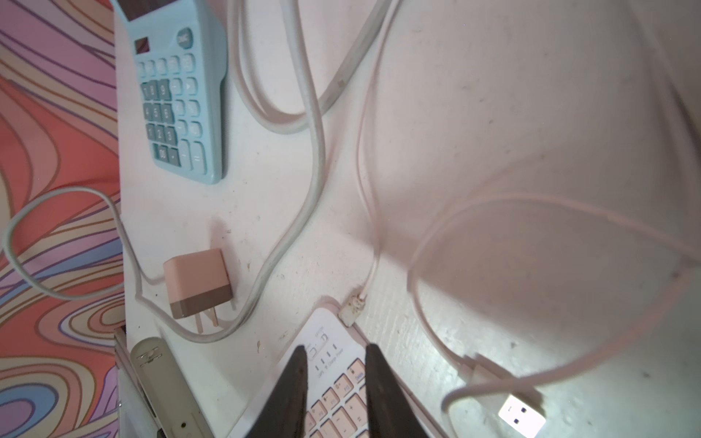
estimated depth of the surface at <92, 207> ... 393 mm
the surface at <284, 70> depth ... 155 mm
nearer of the surface at <325, 180> and the surface at <229, 274> ... The surface at <325, 180>
farther from lens, the surface at <518, 220> or the surface at <343, 252> ... The surface at <343, 252>
estimated depth of the surface at <337, 199> ... 145 mm
